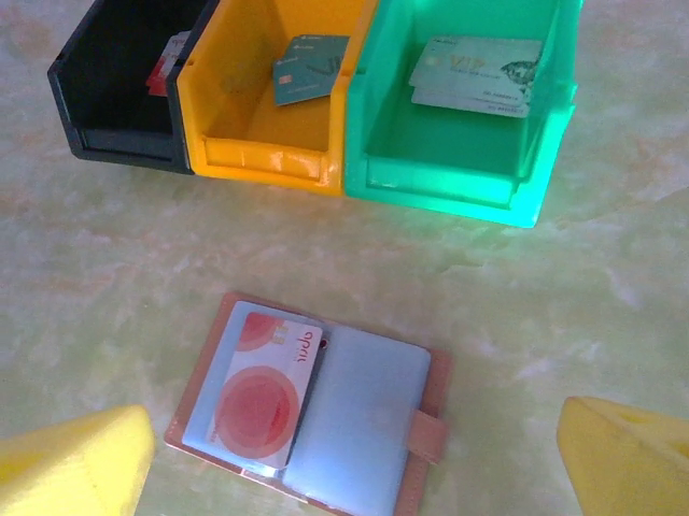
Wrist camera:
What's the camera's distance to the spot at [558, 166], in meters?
0.289 meters

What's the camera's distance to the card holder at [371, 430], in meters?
0.232 meters

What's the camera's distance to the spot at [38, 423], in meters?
0.292 meters

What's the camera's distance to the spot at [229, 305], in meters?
0.293 meters

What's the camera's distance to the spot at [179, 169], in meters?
0.319 meters

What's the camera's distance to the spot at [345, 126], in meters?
0.256 meters

